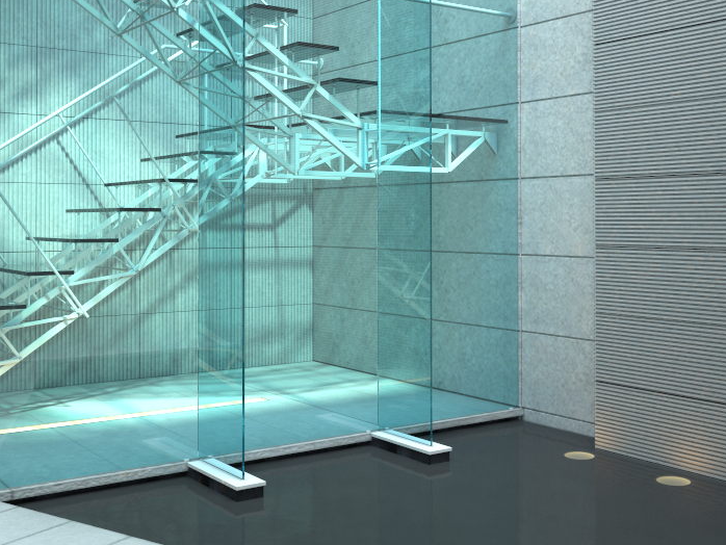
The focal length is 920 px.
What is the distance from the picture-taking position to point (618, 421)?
4273mm

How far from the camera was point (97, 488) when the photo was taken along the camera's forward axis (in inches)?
142

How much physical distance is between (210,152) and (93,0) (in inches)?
29.5

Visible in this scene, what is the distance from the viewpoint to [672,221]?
3994mm

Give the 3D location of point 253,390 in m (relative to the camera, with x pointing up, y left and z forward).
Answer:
(-0.51, 0.48, 4.01)

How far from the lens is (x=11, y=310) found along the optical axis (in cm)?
337

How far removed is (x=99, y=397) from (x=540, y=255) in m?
2.39

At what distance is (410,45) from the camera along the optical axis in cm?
413

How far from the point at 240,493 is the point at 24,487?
0.80m

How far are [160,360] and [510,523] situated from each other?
1490 millimetres

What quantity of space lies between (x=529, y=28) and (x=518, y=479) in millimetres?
2346

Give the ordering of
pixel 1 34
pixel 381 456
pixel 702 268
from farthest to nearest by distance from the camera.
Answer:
pixel 381 456, pixel 702 268, pixel 1 34

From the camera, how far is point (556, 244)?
4.74 metres

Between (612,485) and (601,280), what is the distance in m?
0.97

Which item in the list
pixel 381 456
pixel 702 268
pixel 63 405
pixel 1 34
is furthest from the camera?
pixel 381 456

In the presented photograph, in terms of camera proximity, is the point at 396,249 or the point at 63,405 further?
the point at 396,249

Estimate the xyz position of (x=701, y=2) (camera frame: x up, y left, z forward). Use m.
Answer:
(1.12, -1.40, 3.83)

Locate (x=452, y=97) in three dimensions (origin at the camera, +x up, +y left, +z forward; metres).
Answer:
(0.88, -0.45, 4.62)

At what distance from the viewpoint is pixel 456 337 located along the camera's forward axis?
185 inches

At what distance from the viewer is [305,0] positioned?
4066 mm

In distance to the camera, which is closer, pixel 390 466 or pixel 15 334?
pixel 15 334

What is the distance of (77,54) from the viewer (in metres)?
3.46
